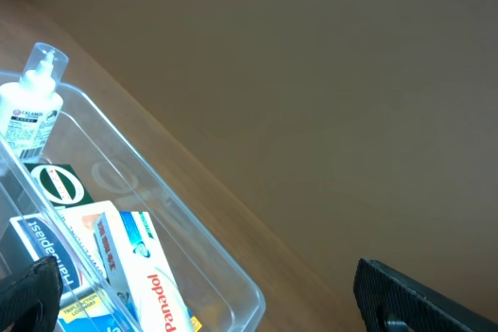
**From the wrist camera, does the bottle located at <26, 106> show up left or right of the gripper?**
Left.

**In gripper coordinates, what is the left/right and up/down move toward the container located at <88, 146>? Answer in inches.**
Left: 5.8 in and down: 2.3 in.

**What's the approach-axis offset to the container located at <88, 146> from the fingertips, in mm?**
253 mm.

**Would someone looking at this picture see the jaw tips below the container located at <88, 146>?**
Yes.

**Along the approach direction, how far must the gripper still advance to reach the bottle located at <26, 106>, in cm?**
20.0 cm.

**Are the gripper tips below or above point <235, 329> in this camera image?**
Above.

